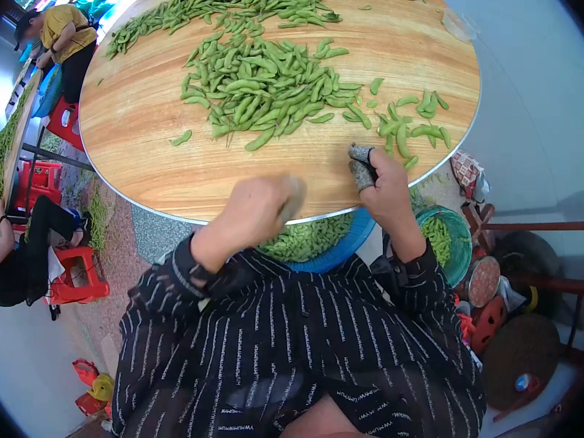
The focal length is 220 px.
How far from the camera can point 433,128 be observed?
292 mm

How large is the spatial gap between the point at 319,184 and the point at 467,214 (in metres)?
1.172

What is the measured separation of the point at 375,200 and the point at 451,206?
110.1cm

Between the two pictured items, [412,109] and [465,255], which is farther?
[465,255]

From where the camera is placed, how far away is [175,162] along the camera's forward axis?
319mm

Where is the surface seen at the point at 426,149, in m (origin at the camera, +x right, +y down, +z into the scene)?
(0.218, -0.110, 0.303)

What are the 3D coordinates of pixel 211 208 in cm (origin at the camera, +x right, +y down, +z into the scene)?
(-11.9, -1.5, 31.8)

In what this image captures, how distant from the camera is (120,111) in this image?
329 millimetres

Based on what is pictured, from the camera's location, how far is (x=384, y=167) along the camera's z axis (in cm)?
24.0

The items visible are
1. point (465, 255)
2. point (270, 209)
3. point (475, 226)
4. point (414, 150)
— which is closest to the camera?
point (270, 209)

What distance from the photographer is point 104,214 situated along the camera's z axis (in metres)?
1.125

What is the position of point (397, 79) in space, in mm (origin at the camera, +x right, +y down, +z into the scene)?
(189, -244, 308)

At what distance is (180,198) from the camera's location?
318 millimetres

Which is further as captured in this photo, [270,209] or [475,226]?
[475,226]

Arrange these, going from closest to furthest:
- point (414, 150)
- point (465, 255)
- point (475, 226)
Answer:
1. point (414, 150)
2. point (465, 255)
3. point (475, 226)

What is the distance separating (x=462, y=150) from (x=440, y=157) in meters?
0.950

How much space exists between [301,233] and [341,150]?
0.237 meters

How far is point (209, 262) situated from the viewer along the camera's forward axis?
0.246 metres

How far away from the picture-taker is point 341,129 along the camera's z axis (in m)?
0.310

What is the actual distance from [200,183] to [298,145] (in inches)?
6.16

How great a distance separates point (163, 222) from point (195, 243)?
1.037m

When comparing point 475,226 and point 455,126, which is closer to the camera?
point 455,126

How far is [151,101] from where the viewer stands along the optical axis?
327mm
